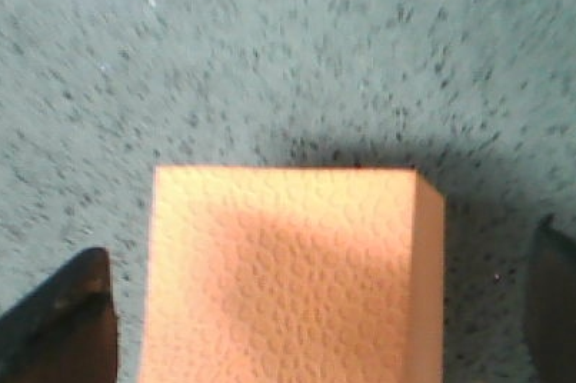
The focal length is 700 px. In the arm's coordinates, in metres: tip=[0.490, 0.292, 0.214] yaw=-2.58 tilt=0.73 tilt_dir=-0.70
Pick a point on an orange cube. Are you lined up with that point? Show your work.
Orange cube: at (293, 332)
Spot straight below the gripper: (364, 298)
Offset right in the image ≈ -0.015 m
Offset up in the image ≈ -0.006 m
Image right, in the arm's axes = (cos(yaw), sin(yaw)) = (cos(-2.58), sin(-2.58)) = (-0.846, -0.533)
Image up, in the arm's axes = (-sin(yaw), cos(yaw)) = (0.533, -0.846)
Move = offset right × image right + offset up × image up = -0.015 × (-0.846, -0.533) + (-0.006) × (0.533, -0.846) = (0.009, 0.013) m
Target = tip + move = (0.490, 0.292) + (0.009, 0.013) = (0.499, 0.305) m
Distance to move = √(0.009² + 0.013²) = 0.016 m
Lined up (within 0.02 m)? 0.016 < 0.02, so yes
